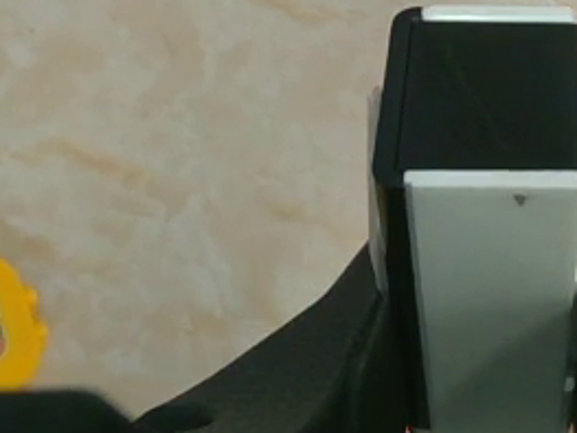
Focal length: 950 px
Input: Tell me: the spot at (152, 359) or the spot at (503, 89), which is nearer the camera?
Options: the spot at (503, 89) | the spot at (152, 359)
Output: the spot at (503, 89)
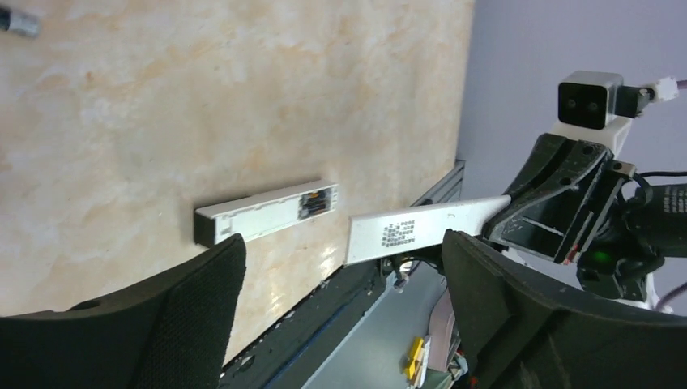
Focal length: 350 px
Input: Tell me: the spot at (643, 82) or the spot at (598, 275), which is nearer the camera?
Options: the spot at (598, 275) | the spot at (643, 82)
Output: the spot at (598, 275)
